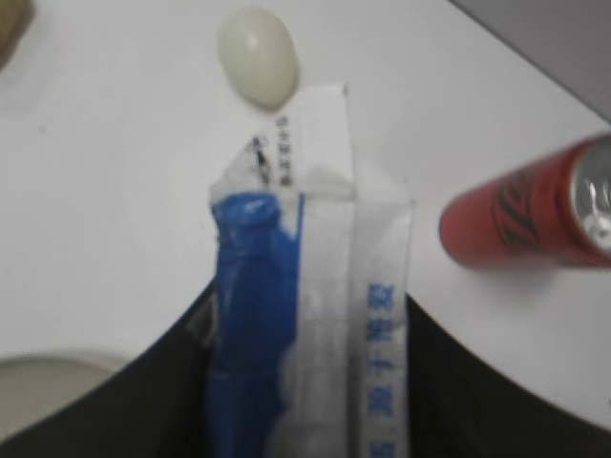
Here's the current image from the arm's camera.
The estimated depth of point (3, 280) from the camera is 29.1 centimeters.
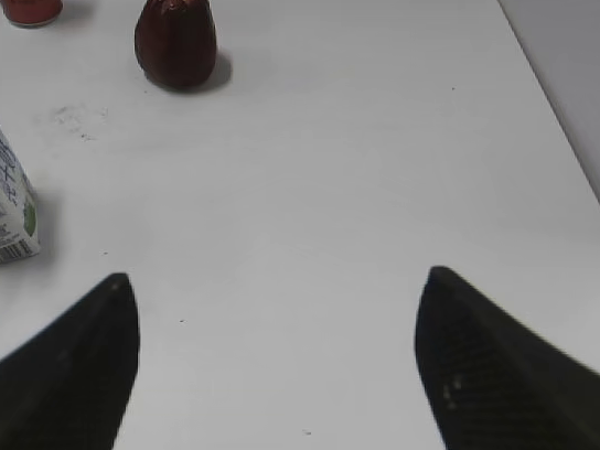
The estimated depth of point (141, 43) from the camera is 42.4 centimeters.
